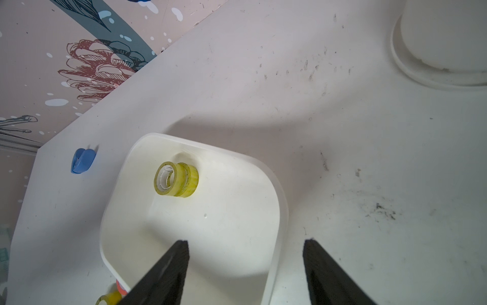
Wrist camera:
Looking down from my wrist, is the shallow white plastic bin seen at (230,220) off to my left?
Yep
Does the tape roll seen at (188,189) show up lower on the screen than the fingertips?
Nope
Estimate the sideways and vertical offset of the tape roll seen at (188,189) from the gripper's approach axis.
8.4 cm to the left; 7.4 cm down
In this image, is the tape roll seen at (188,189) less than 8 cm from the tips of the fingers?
Nope
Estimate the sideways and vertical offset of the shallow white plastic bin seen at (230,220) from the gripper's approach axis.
1.9 cm to the left; 8.9 cm down
